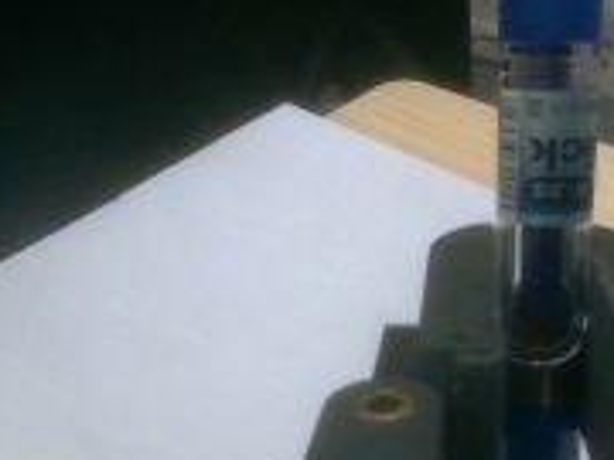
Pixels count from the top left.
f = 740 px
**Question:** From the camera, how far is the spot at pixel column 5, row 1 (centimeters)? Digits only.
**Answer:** 74

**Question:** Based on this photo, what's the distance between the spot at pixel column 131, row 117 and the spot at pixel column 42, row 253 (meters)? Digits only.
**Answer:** 0.49

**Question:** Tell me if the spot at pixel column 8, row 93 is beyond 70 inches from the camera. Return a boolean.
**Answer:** false

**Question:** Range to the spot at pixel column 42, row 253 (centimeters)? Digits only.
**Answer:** 40

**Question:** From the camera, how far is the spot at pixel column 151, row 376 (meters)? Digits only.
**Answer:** 0.32

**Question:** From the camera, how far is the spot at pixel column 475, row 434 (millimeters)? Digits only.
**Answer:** 71

